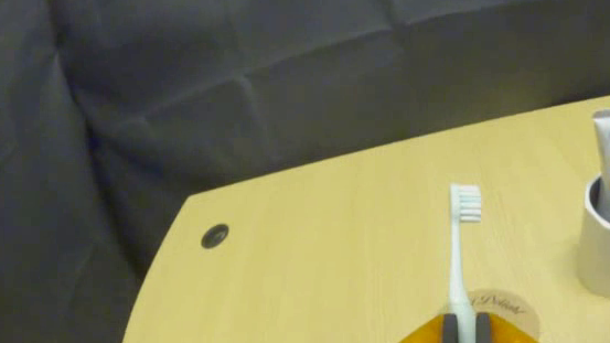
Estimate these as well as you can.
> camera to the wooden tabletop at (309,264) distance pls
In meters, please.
Roughly 0.383 m from the viewpoint.
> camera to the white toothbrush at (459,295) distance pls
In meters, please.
Around 0.130 m.
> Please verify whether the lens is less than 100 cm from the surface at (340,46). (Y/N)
Y
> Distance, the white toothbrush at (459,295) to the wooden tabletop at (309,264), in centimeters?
It's about 26.6 cm.
